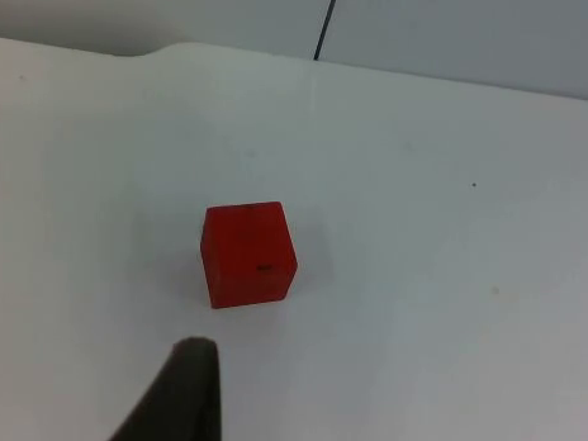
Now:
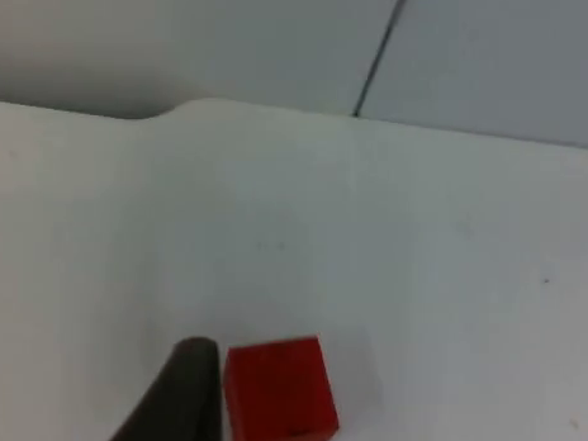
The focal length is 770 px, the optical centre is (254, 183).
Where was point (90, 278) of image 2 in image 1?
[90, 172]
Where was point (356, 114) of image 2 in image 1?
[316, 57]
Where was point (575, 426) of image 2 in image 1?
[498, 292]
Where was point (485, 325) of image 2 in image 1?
[423, 217]
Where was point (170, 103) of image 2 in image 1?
[158, 48]
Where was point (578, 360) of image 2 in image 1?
[501, 244]
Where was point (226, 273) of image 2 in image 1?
[205, 173]
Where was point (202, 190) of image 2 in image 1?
[185, 111]
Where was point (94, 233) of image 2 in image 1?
[93, 140]
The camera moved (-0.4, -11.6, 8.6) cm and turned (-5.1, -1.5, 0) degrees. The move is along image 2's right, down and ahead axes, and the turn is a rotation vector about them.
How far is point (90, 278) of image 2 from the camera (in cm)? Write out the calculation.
In image 1: (90, 172)
Lens distortion: small
With the camera's turn undone = (90, 172) rotated by (5.1, 1.5, 0) degrees = (110, 103)
Parallax in y = 103 - 278 = -175 px
Pixels from centre = 103 - 183 = -80 px
Depth = (focal length * move down - pixels from centre * move ahead) / parallax = (770 * (-11.6) - (-80) * 8.6) / (-175) = (-8932 - (-688)) / (-175) = -8244 / (-175) = 47.1 cm
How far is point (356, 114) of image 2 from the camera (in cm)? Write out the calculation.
In image 1: (316, 57)
Lens distortion: small
With the camera's turn undone = (316, 57) rotated by (5.1, 1.5, 0) degrees = (338, -15)
Parallax in y = -15 - 114 = -129 px
Pixels from centre = -15 - 183 = -198 px
Depth = (focal length * move down - pixels from centre * move ahead) / parallax = (770 * (-11.6) - (-198) * 8.6) / (-129) = (-8932 - (-1702.8)) / (-129) = -7229.2 / (-129) = 56.0 cm
